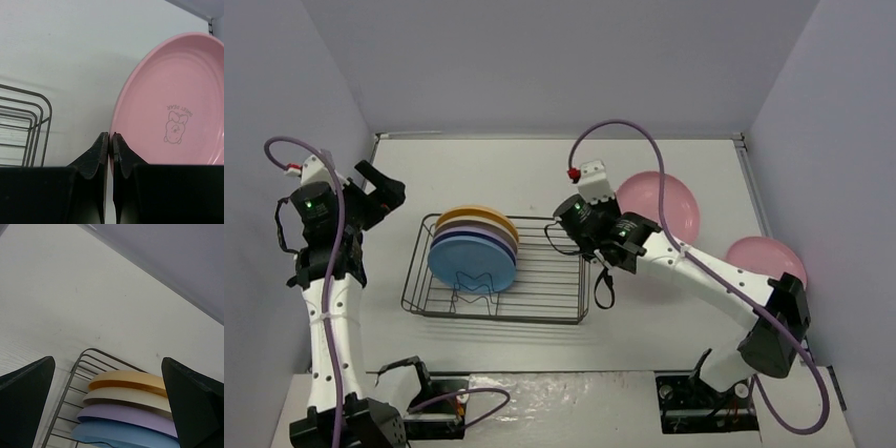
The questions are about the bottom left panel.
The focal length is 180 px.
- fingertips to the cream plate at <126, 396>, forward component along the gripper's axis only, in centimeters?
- around 1.7 centimeters
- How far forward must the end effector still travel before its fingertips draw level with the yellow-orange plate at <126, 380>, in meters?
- around 0.040 meters
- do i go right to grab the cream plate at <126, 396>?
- yes
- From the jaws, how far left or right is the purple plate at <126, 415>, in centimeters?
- 2.1 centimeters to the right
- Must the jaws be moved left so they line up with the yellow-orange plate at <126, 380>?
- no
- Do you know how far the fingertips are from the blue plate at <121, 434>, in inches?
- around 5.3 inches
